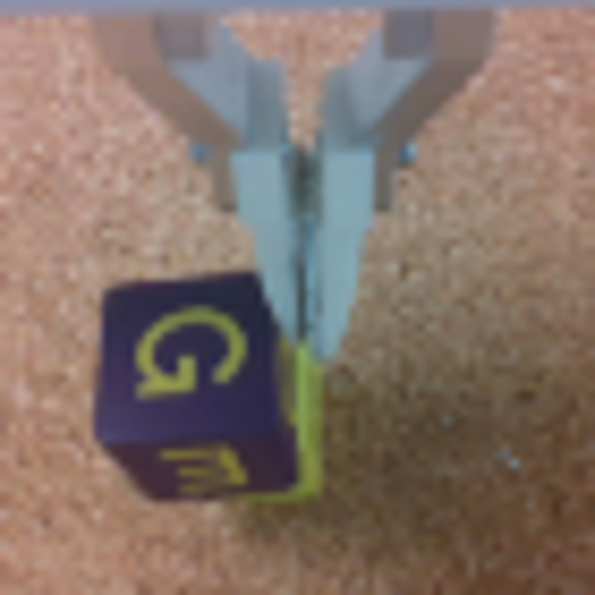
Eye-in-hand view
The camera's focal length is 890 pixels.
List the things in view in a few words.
Gripper jaws, lettered block, yellow-green object, speckled brown surface.
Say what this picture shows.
A gripper with its grey jaws nearly closed is above a speckled brown surface, beside a dark purple block with yellow letters and a yellow-green object partly hidden behind it.
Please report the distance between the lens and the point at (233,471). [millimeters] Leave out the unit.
185
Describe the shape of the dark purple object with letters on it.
It is shaped like a cube with slightly rounded corners.
